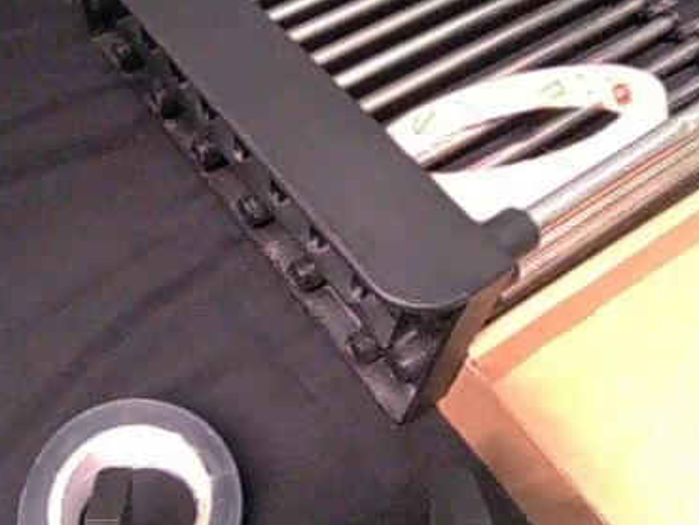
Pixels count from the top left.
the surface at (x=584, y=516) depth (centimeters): 19.5
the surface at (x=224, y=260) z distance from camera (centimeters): 26.2
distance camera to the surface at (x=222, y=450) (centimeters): 20.1
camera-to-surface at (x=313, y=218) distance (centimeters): 16.9
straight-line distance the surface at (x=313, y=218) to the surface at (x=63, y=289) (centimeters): 12.4
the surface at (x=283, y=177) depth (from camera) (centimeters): 17.4
